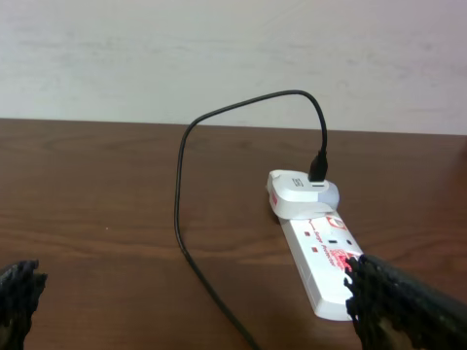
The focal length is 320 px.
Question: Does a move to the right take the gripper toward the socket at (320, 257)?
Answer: Yes

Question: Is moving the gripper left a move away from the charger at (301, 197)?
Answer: Yes

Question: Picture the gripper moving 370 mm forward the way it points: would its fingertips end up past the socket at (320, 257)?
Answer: Yes

